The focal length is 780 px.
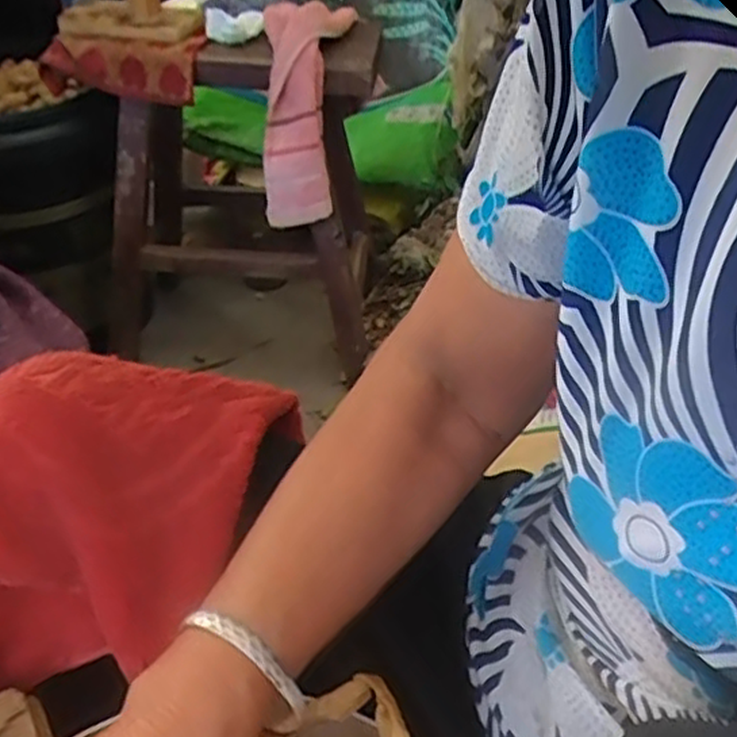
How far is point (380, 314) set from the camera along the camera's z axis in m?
1.058

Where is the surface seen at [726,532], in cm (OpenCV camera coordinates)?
(11.1, 5.1, 24.0)

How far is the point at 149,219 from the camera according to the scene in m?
1.030

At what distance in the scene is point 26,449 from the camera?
0.373m

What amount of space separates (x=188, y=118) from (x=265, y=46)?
0.285 m

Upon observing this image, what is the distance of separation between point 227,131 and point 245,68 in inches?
11.47

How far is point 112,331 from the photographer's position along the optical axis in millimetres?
1071

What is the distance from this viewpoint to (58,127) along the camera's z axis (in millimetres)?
897

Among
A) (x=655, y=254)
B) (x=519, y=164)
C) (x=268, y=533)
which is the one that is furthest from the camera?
(x=268, y=533)

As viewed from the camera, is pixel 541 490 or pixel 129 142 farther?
pixel 129 142

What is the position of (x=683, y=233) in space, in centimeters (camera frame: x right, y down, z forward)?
(9.6, -4.1, 23.6)

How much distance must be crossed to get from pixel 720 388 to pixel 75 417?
0.295 metres

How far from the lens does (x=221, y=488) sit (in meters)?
0.397

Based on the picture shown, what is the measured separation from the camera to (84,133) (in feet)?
3.090

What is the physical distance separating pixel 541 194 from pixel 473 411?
12.1 cm

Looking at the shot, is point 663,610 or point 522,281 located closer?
point 663,610

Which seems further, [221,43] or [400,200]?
[400,200]

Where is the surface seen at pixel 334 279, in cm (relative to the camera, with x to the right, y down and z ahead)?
(-4.2, -11.2, 97.3)

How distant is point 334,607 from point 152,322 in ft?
2.766

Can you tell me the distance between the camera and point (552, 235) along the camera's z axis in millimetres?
280

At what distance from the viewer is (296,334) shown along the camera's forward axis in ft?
3.869

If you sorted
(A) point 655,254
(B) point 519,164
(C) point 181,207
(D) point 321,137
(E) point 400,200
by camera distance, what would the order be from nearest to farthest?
(A) point 655,254 → (B) point 519,164 → (D) point 321,137 → (C) point 181,207 → (E) point 400,200

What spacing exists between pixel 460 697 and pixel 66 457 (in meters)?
0.422
